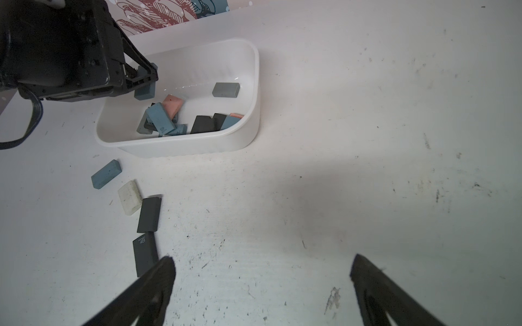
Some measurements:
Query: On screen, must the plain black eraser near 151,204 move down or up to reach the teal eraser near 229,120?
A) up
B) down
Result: A
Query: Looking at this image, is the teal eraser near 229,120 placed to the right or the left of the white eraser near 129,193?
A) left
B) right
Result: B
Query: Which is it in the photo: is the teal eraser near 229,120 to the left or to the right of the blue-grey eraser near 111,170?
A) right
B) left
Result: A
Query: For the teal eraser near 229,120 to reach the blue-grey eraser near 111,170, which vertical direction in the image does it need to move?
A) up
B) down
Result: B
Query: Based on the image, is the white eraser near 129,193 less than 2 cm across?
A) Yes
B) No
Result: B
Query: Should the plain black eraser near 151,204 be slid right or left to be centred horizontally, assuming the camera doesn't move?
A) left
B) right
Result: B
